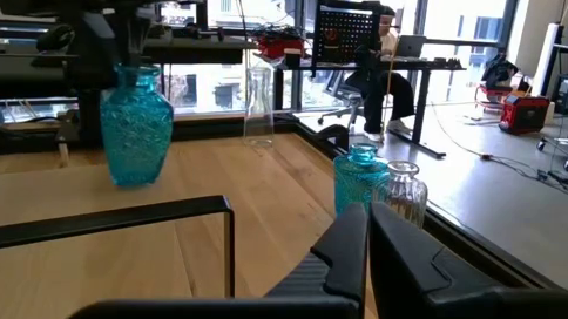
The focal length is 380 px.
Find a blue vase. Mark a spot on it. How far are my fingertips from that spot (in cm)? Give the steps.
Where the fingertips would meet: at (367, 219), depth ~ 10.9 cm
Blue vase: at (134, 109), depth ~ 40.2 cm
Ahead = object depth - fingertip depth = 40.2 - 10.9 = 29.3 cm
Right of the fingertips ~ -21.9 cm
Down from the fingertips ~ -6.6 cm
Straight-line distance = sqrt(ahead**2 + right**2 + down**2) = sqrt(29.3**2 + (-21.9)**2 + (-6.6)**2) = 37.2 cm
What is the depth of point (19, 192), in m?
0.400
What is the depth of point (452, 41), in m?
5.189
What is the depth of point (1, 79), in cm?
88.4
